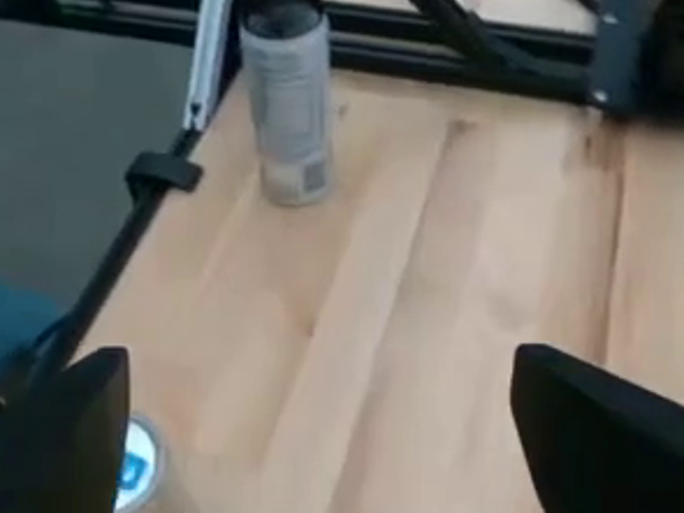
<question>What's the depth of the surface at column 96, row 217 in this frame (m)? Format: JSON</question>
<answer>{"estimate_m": 1.629}</answer>
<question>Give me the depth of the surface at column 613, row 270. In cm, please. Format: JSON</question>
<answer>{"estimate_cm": 54.3}</answer>
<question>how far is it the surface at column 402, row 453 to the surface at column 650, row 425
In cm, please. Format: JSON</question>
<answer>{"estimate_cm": 39.0}</answer>
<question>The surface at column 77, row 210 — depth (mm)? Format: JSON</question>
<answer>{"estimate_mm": 1649}</answer>
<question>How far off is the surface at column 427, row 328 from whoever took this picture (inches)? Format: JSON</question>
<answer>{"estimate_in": 20.3}</answer>
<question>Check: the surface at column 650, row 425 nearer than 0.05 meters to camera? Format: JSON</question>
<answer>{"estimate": false}</answer>
